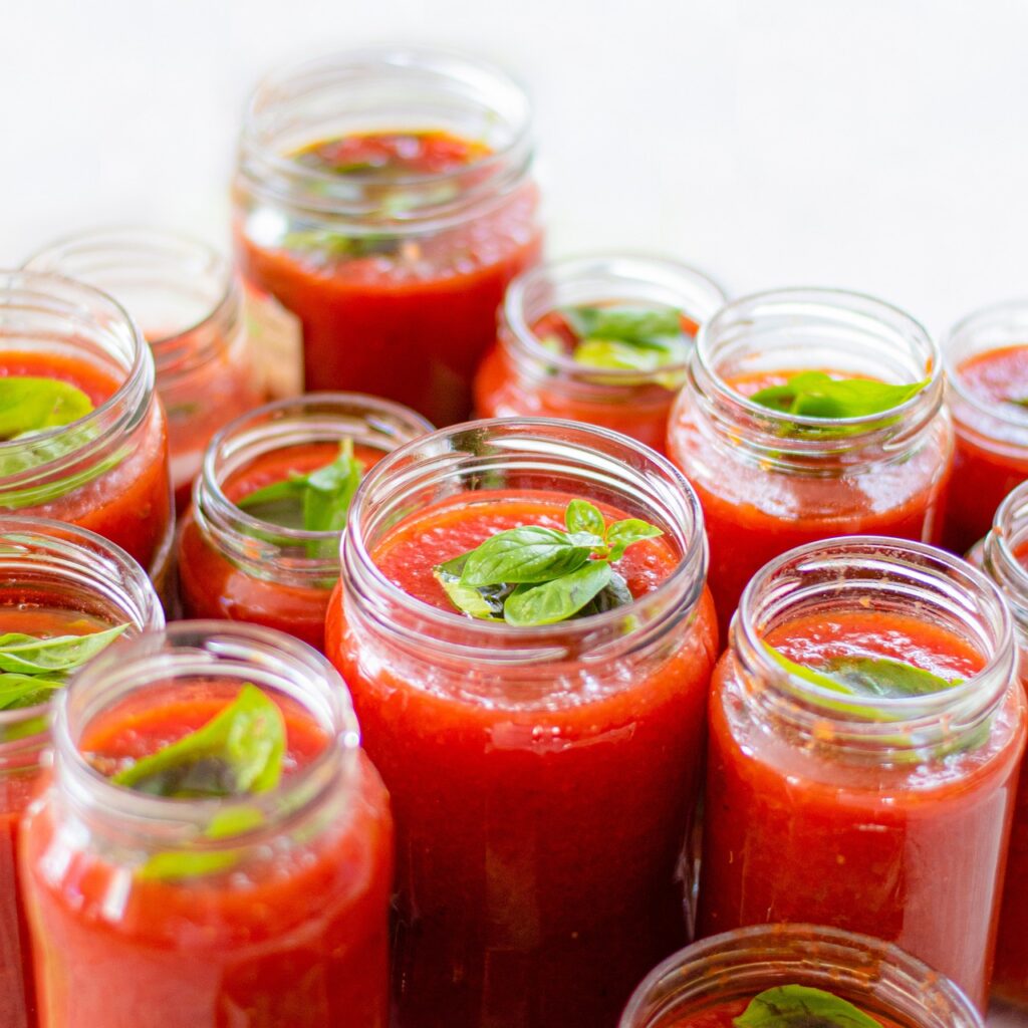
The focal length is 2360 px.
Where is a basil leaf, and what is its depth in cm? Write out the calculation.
Position in the image: (866, 676)
Edges: (768, 653), (959, 684)
Apparent size = sqrt((959 - 768)^2 + (684 - 653)^2) = 193 px
Actual size: about 4.2 cm
Distance from the camera = focal length * actual size / apparent size = 2360 * 4.2 / 193 = 51.4 cm
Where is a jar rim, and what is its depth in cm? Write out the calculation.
Position in the image: (503, 630)
Edges: (345, 538), (703, 538)
Apparent size = 703 - 345 = 358 px
Actual size: about 7.8 cm
Distance from the camera = focal length * actual size / apparent size = 2360 * 7.8 / 358 = 51.4 cm
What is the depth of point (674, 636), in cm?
51.5
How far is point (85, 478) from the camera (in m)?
0.561
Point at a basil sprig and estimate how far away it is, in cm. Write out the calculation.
Position in the image: (544, 569)
Edges: (447, 594), (661, 532)
Apparent size = sqrt((661 - 447)^2 + (594 - 532)^2) = 223 px
Actual size: about 4.9 cm
Distance from the camera = focal length * actual size / apparent size = 2360 * 4.9 / 223 = 51.9 cm
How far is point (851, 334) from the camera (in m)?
0.619
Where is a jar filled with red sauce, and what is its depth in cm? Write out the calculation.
Position in the image: (384, 222)
Edges: (369, 392), (400, 52)
Apparent size = sqrt((400 - 369)^2 + (392 - 52)^2) = 341 px
Actual size: about 9.9 cm
Distance from the camera = focal length * actual size / apparent size = 2360 * 9.9 / 341 = 68.5 cm
